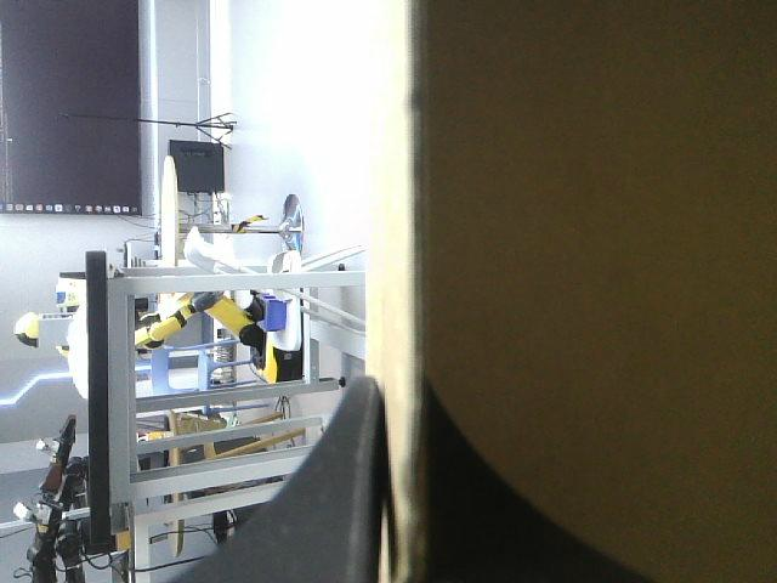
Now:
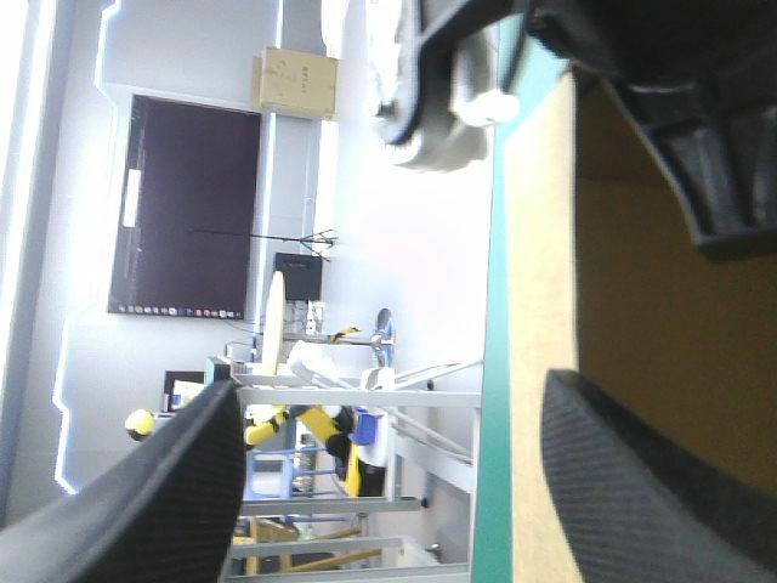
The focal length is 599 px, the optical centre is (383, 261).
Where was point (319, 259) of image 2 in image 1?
[219, 146]
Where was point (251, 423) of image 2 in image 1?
[157, 319]
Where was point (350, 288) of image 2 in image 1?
[256, 175]
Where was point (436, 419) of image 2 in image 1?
[349, 300]
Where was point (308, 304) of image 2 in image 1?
[213, 196]
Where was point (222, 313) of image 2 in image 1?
[117, 209]
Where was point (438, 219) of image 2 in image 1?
[343, 91]
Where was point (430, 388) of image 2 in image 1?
[341, 269]
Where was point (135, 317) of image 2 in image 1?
[15, 216]
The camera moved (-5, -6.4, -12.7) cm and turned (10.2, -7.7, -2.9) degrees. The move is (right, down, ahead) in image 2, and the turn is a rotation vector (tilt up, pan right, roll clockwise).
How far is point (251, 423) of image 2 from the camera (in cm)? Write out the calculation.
Same point in image 1: (157, 319)
Lens distortion: small
Corrected for the turn = (157, 319) rotated by (-10.2, 7.7, 2.9) degrees = (234, 415)
Disparity in x = 234 - 251 = -17 px
Pixels from centre = 234 - 383 = -149 px
Depth = (focal length * move right - pixels from centre * move ahead) / disparity = (599 * (-5) - (-149) * (-12.7)) / (-17) = (-2995 - 1892.3) / (-17) = -4887.3 / (-17) = 287.5 cm
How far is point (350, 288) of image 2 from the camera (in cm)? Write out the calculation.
Same point in image 1: (256, 175)
Lens distortion: small
Corrected for the turn = (256, 175) rotated by (-10.2, 7.7, 2.9) degrees = (341, 279)
Disparity in x = 341 - 350 = -9 px, too small to triangulate
Estimated depth: about 401.7 cm
